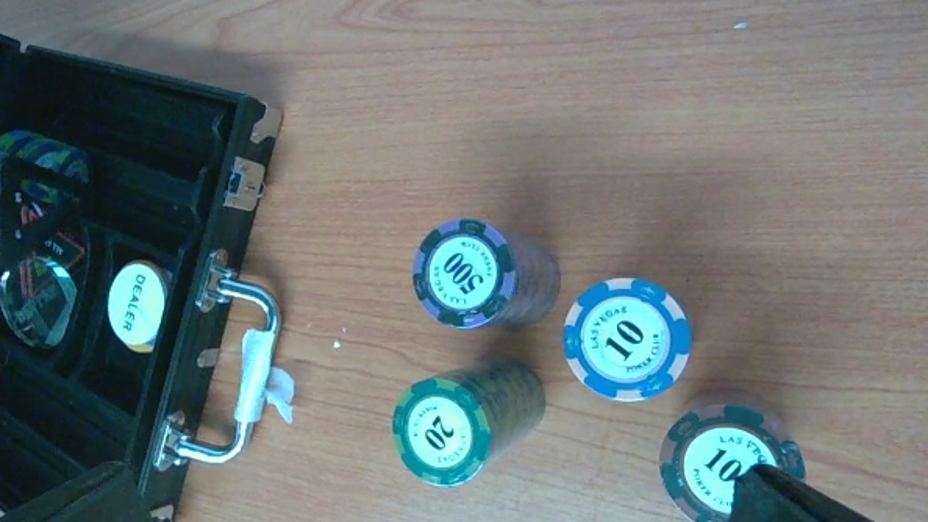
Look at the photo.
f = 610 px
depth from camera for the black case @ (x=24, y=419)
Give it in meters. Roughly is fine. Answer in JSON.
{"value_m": 0.40}
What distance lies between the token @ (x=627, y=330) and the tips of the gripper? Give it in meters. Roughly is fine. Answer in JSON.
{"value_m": 0.12}
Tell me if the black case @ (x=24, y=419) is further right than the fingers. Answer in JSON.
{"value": false}
